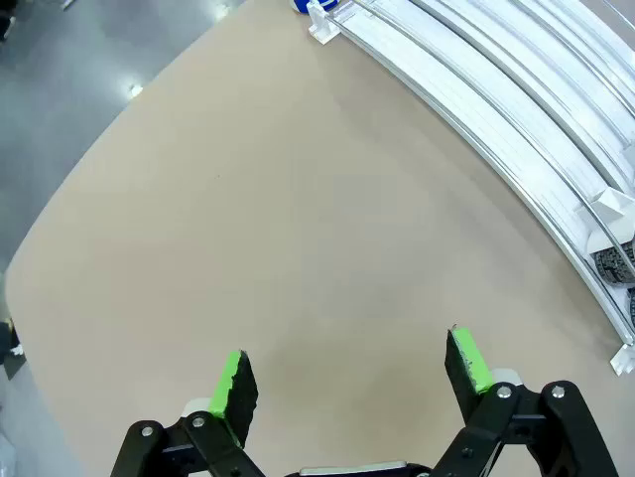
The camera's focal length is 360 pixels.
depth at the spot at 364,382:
237 millimetres.
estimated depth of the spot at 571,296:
211 millimetres.
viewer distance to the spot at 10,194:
1600 millimetres.
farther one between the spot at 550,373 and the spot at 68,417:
The spot at 68,417.
